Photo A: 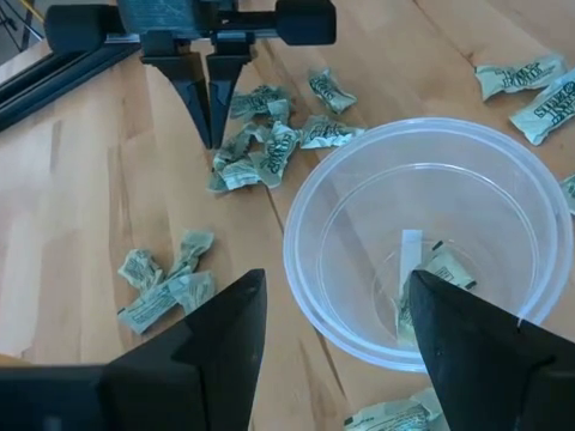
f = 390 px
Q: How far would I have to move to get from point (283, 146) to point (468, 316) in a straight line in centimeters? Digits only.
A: 24
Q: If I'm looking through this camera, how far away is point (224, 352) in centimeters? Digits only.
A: 7
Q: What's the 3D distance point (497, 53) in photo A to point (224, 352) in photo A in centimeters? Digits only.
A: 30
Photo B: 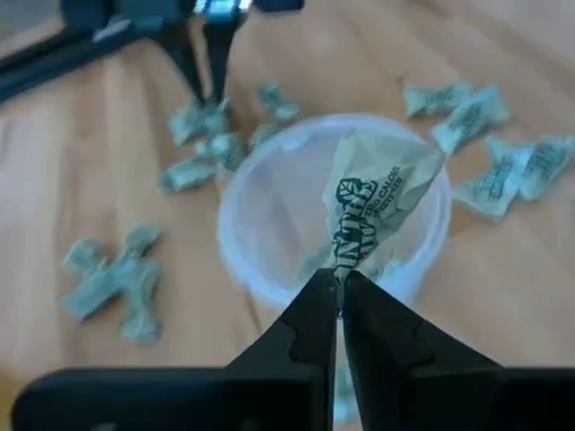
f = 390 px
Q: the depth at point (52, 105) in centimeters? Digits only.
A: 46
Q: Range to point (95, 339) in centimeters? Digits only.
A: 27
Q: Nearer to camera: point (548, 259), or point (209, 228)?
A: point (548, 259)
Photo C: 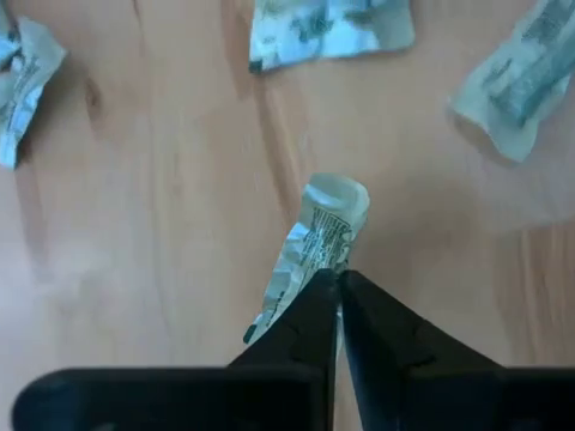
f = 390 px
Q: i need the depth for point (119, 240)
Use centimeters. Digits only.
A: 15
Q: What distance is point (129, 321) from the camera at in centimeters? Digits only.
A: 15
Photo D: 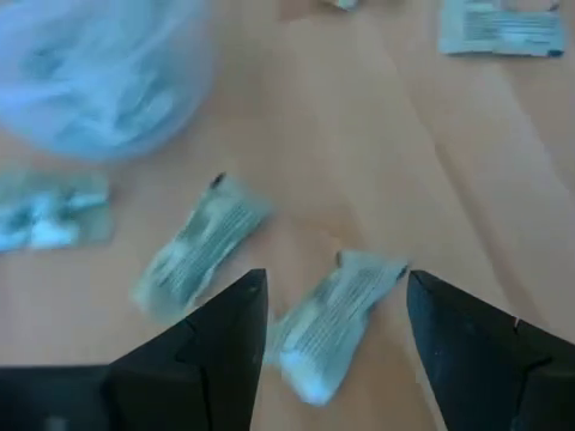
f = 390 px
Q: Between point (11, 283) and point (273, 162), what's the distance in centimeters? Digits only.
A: 11
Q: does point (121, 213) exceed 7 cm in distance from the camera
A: yes
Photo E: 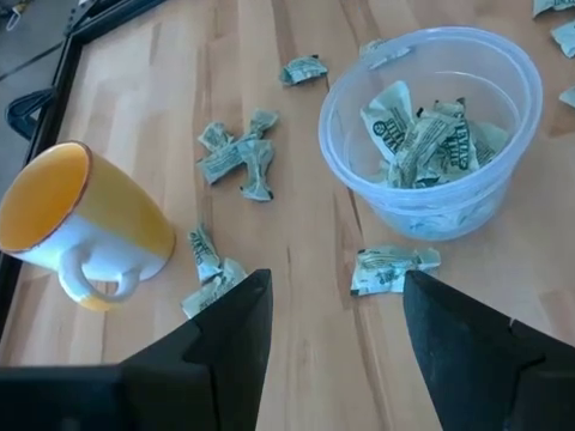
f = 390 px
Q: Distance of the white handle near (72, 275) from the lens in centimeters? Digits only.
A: 25
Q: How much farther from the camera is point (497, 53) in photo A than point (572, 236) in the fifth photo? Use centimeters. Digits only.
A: 7
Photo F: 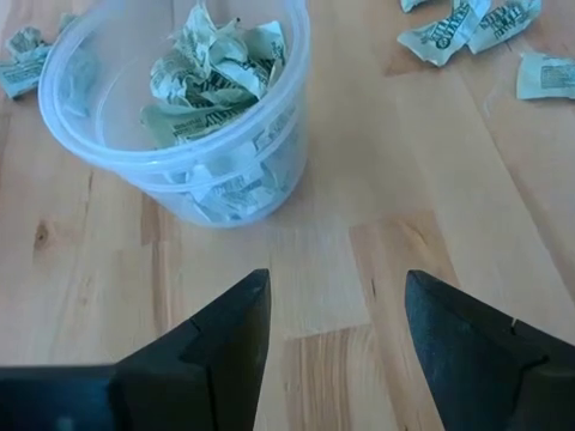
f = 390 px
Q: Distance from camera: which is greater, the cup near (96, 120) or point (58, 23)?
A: point (58, 23)
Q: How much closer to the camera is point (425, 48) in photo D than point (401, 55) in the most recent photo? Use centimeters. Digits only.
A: 6
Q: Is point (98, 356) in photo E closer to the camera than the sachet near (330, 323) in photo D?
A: no
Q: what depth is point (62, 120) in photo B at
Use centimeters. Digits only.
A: 44
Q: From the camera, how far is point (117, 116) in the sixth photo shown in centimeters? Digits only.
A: 18
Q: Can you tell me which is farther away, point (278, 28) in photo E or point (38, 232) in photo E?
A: point (278, 28) in photo E
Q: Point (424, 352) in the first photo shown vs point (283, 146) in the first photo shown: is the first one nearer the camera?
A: yes
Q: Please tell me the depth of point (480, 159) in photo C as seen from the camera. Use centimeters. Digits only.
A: 11
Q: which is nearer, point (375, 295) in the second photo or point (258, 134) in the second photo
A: point (375, 295) in the second photo
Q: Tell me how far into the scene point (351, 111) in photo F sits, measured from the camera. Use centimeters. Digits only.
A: 23
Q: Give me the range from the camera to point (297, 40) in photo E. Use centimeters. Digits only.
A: 39
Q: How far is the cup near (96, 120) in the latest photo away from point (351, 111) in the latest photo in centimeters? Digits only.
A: 13
